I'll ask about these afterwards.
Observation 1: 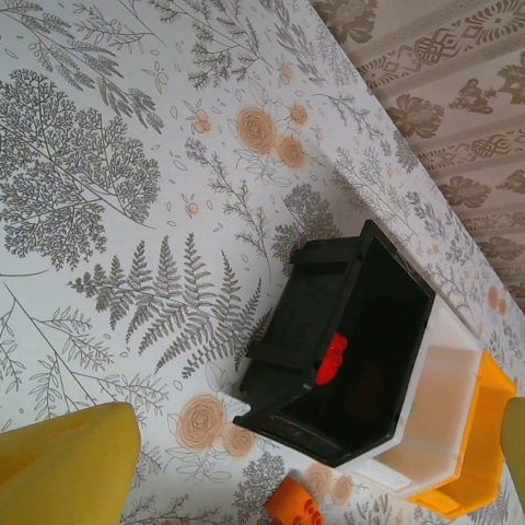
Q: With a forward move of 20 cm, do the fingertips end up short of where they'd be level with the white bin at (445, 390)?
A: Yes
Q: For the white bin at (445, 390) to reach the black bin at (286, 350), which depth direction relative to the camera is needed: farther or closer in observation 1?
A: Closer
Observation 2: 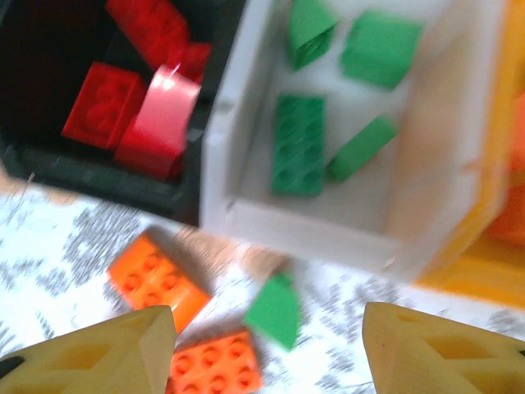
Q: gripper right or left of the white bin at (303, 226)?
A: Left
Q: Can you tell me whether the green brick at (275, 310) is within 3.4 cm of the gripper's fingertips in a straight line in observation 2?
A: No
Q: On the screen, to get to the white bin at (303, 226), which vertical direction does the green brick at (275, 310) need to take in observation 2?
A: Up
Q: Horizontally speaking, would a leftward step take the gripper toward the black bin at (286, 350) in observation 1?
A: Yes
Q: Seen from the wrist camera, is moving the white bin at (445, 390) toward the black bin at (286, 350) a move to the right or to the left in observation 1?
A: Left
